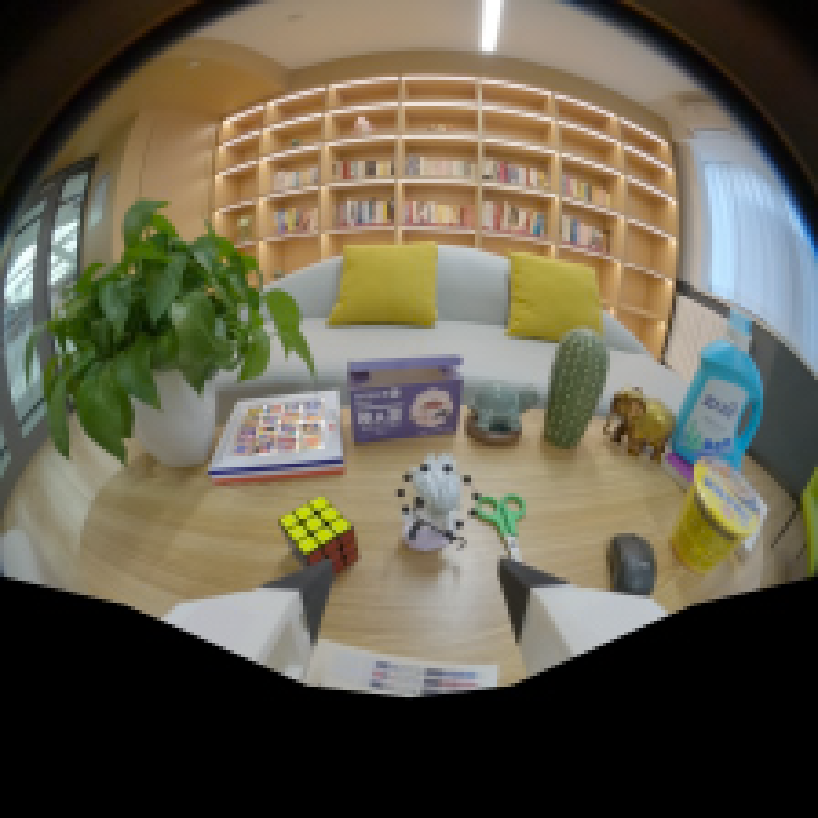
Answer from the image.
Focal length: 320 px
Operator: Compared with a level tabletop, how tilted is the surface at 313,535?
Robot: Approx. 3°
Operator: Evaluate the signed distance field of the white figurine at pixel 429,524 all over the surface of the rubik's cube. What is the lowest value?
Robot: Approx. 5.2 cm
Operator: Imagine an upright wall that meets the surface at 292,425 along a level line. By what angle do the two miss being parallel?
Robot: Approx. 88°
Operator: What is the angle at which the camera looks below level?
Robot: Approx. 31°
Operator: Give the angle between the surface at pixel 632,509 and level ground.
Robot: Approx. 0°
